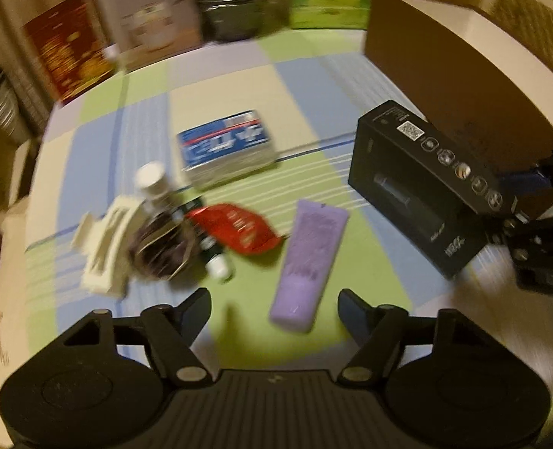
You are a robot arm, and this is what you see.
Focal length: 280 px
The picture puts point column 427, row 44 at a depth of 0.236 m.
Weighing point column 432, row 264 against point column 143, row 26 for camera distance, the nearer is point column 432, row 264.
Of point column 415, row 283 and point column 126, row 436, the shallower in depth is point column 126, row 436.
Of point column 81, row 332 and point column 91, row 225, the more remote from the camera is point column 91, row 225.
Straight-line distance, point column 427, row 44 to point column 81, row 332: 0.371 m.
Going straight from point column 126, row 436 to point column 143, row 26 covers 0.463 m.
